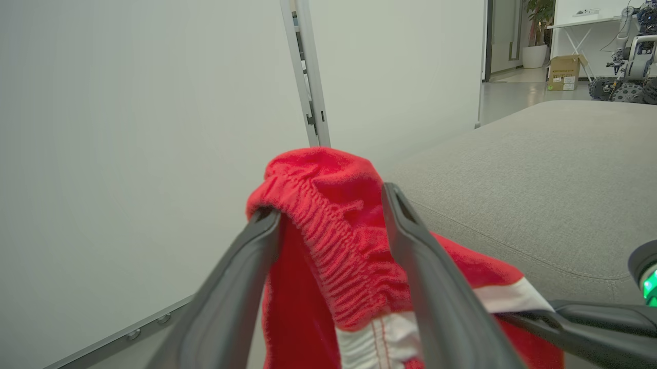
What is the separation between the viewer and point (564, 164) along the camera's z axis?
0.525 meters

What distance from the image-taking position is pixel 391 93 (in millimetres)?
976

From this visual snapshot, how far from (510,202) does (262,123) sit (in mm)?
662

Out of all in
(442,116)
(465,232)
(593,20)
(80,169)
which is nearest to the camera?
(465,232)

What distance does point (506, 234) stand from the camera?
41.7 centimetres

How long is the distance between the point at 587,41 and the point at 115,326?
4.403 meters

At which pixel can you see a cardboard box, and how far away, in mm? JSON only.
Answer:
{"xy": [563, 72], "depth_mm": 2517}

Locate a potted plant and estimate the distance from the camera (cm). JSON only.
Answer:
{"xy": [536, 36], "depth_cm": 343.4}

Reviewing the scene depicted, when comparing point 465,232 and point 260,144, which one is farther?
point 260,144

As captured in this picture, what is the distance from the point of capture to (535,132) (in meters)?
0.707

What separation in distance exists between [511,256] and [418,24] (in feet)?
3.069

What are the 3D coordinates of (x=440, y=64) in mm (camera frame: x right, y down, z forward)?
(480, -569, 1068)

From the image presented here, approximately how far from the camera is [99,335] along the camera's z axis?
2.191 feet

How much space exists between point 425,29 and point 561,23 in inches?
123.00

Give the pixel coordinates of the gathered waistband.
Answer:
(328, 224)

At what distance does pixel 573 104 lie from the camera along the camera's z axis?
3.024 ft

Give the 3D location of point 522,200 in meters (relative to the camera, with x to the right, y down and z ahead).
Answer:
(0.360, 0.010, 0.455)

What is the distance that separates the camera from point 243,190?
775 millimetres

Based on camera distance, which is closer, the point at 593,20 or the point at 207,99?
the point at 207,99

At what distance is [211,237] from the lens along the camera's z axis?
2.516 feet
